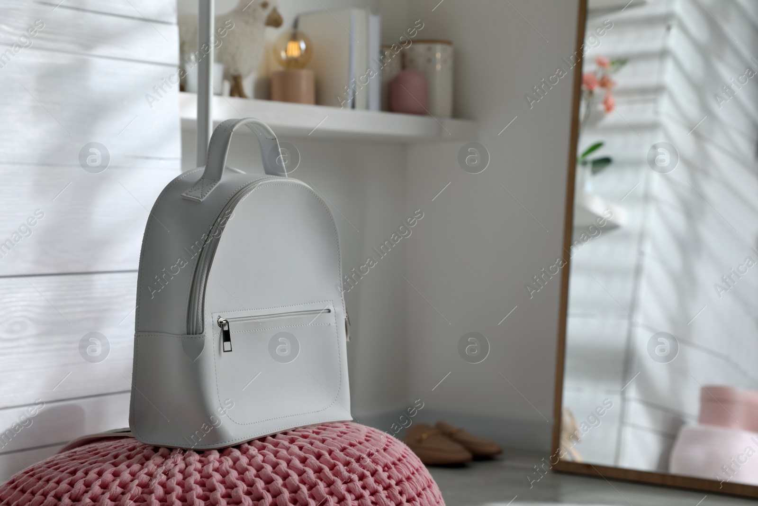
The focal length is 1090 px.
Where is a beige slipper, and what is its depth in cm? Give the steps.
Pixel: (435, 446)
Edges: (407, 434), (468, 460)
Size in the image = sqrt((468 - 407)**2 + (460 - 434)**2) = 66 px
Physical size ~ 13.5 cm
Distance = focal length * physical size / size in the image = 1090 * 13.5 / 66 = 223.0 cm
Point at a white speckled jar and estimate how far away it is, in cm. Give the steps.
Pixel: (434, 72)
Edges: (424, 40), (448, 117)
Size in the image = sqrt((448 - 424)**2 + (117 - 40)**2) = 81 px
Physical size ~ 17.3 cm
Distance = focal length * physical size / size in the image = 1090 * 17.3 / 81 = 232.8 cm
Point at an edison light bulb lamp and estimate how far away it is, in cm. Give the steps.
Pixel: (293, 69)
Edges: (292, 30), (295, 102)
Size in the image = sqrt((295 - 292)**2 + (102 - 30)**2) = 72 px
Physical size ~ 14.0 cm
Distance = focal length * physical size / size in the image = 1090 * 14.0 / 72 = 211.9 cm
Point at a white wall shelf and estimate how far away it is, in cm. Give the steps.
Pixel: (331, 121)
Edges: (181, 107), (474, 135)
Size in the image = sqrt((474 - 181)**2 + (135 - 107)**2) = 294 px
Physical size ~ 57.5 cm
Distance = focal length * physical size / size in the image = 1090 * 57.5 / 294 = 213.2 cm
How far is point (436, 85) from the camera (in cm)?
236.1
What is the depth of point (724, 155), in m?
2.083
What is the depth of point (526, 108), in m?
2.321
